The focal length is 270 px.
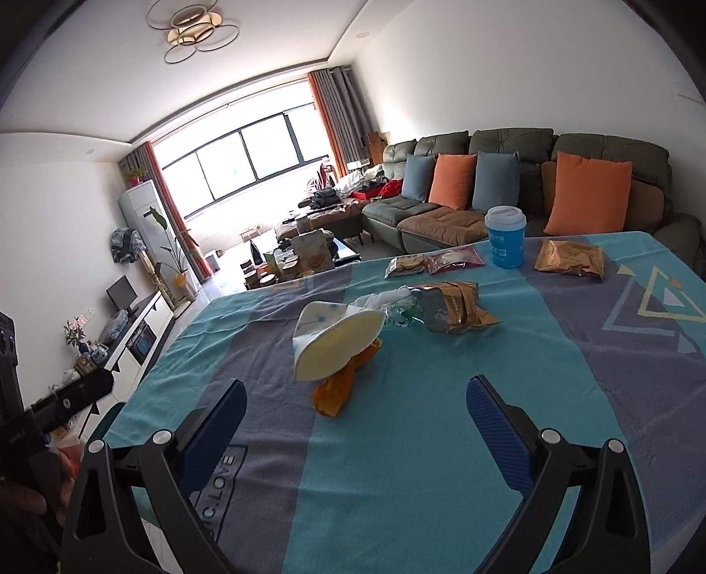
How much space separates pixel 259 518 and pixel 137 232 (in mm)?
3701

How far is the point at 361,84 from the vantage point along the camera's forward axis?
9.800 feet

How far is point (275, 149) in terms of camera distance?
3903mm

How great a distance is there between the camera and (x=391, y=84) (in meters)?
2.394

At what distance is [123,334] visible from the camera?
68.00 inches

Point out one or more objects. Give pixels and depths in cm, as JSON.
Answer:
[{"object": "table", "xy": [442, 442], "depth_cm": 17.9}, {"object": "torn foil wrapper", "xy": [455, 306], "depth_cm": 24.8}, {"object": "crushed white paper cup", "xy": [338, 344], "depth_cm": 23.3}, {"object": "gold packet", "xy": [568, 258], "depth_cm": 28.8}]

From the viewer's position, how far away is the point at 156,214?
2.673m

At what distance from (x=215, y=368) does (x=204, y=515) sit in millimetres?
217

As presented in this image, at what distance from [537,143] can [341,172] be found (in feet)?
9.768

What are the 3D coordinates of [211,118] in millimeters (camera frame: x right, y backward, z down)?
(-2227, -2992, -2892)

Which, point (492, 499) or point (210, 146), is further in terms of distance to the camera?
point (210, 146)

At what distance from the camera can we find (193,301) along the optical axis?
310.6 cm

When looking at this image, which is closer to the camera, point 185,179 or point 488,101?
point 488,101

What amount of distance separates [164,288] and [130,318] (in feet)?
2.755

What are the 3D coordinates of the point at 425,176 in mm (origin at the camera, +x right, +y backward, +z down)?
(574, -2005, -1064)

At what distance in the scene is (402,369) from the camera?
0.841ft

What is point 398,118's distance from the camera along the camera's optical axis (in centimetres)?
268.9

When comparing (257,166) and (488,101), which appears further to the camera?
(257,166)
